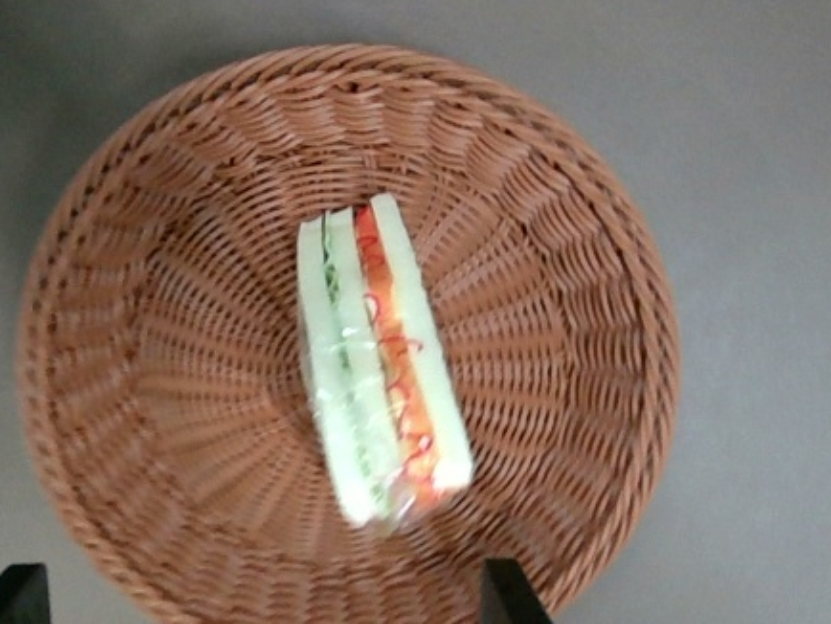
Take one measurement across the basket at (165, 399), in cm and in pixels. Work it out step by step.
Physical span ~ 28.7 cm
Edge pixels: (20, 362), (676, 362)
Span in the image = 676 - 20 = 656 px
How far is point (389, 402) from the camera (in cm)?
26.9
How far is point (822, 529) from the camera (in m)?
0.38
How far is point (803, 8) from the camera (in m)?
0.33
